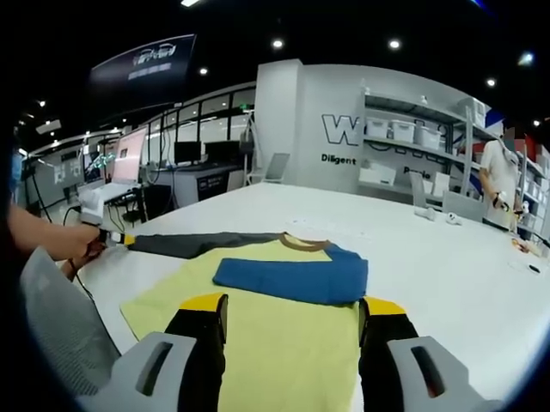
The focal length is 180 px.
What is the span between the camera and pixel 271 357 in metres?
0.177

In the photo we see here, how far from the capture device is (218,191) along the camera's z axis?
8.059 ft

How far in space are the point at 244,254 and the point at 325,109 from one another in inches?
106.68

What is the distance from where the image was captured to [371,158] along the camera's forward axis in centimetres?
235.4

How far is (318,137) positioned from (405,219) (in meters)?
2.232

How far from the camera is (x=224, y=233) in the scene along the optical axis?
0.501 meters

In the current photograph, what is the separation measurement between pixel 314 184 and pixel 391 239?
2378 mm

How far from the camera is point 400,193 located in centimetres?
226.6

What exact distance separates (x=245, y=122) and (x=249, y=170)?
140.8 cm

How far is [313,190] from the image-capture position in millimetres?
1111

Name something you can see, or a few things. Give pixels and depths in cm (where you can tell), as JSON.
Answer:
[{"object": "white table", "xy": [448, 282]}, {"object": "person", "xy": [499, 185]}, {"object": "grey strip", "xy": [194, 243], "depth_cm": 43.4}]

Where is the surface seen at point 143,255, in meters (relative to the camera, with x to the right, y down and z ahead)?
(-0.353, 0.101, 0.349)

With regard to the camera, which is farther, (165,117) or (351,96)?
(165,117)

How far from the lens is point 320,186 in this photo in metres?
2.783

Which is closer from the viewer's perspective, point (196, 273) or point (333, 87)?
point (196, 273)

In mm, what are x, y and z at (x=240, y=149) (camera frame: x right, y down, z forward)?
(-690, -1015, 2646)

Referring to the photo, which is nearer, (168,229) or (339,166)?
(168,229)

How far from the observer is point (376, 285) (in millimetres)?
312
